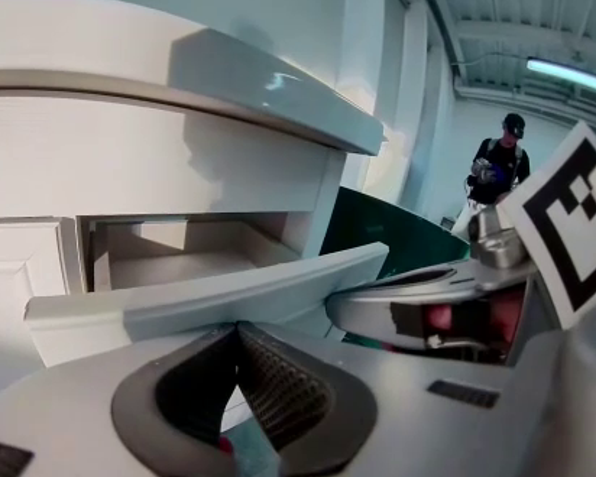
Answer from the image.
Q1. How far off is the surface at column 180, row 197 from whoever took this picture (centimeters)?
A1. 16.2 centimeters

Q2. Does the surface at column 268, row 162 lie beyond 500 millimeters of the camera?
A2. nope

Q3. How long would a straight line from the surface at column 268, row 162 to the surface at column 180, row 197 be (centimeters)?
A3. 9.8 centimeters

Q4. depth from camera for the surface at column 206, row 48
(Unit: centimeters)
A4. 9.9 centimeters

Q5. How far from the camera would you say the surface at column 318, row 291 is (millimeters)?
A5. 161 millimeters

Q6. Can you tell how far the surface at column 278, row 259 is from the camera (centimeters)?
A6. 34.2 centimeters

